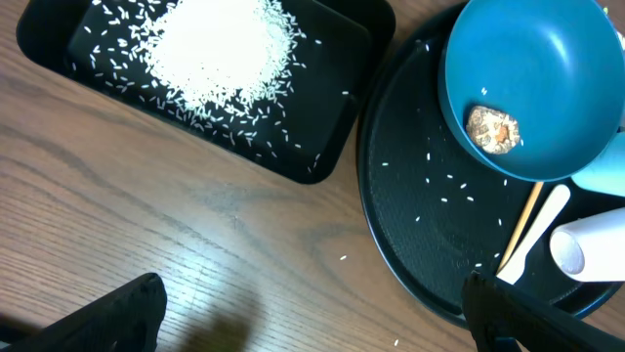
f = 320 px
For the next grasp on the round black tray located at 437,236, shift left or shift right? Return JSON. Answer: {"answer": "right"}
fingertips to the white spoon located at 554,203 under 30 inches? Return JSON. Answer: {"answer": true}
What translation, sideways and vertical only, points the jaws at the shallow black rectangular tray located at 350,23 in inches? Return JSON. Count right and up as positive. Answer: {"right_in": 1.4, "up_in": 2.8}
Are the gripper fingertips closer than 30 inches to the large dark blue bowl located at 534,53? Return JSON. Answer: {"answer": true}
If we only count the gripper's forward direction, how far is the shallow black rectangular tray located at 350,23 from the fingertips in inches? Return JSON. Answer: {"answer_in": 11.3}
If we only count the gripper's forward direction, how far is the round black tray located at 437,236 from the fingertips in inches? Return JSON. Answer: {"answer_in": 7.9}
